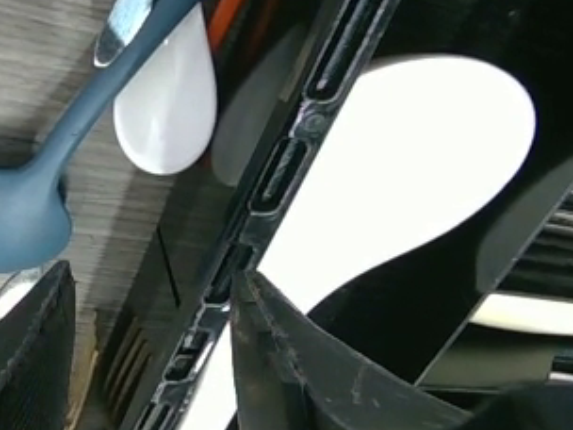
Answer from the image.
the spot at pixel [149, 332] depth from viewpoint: 200 mm
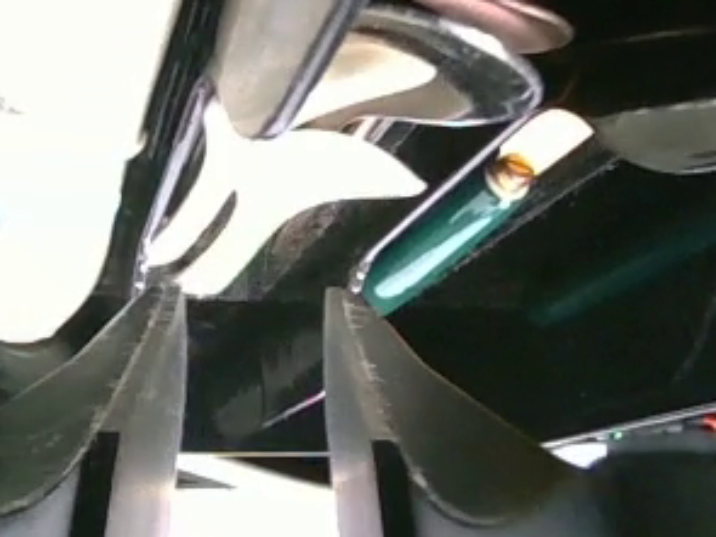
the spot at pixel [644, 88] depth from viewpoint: 104 mm
